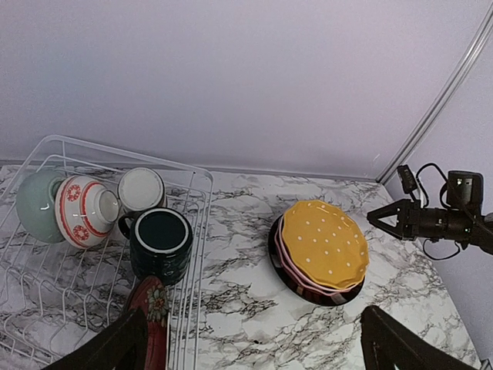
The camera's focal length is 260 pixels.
[request] Does moving the red-patterned cup located at (85,208) a short way to the right in the image take it farther from the dark teal mug located at (160,243)?
[reply] no
[request] Dragging a cursor across the photo from the right edge to the left edge, which would it pass first, the dark teal mug located at (160,243) or the red-patterned cup located at (85,208)?
[reply] the dark teal mug
[request] If the left and right halves of the photo were swapped, would the small pale cup located at (140,189) end up in the left half?
[reply] no
